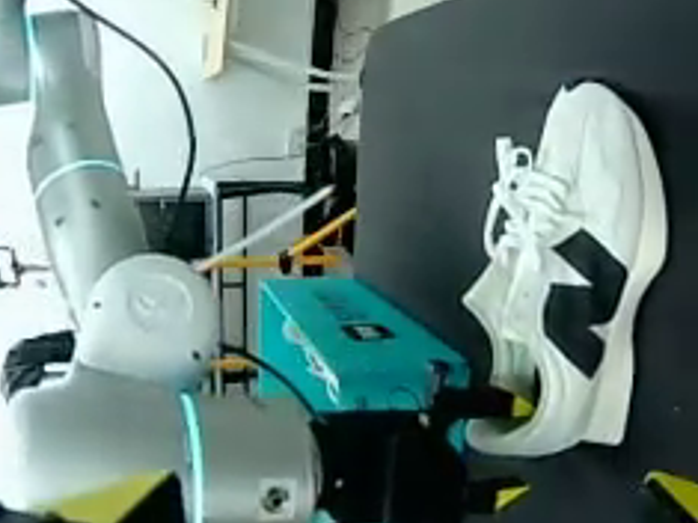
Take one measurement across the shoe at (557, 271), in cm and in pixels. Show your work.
Actual size ~ 11.6 cm
Endpoints: (491, 257), (645, 291)
Apparent size = sqrt((645 - 491)**2 + (291 - 257)**2) = 158 px
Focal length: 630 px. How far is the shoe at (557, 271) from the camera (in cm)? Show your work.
Distance from the camera = focal length * actual size / apparent size = 630 * 11.6 / 158 = 46.3 cm
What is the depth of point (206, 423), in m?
0.342
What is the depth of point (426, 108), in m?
0.772
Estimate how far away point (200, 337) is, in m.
0.397
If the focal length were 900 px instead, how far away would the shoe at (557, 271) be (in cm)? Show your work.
Distance from the camera = focal length * actual size / apparent size = 900 * 11.6 / 158 = 66.1 cm
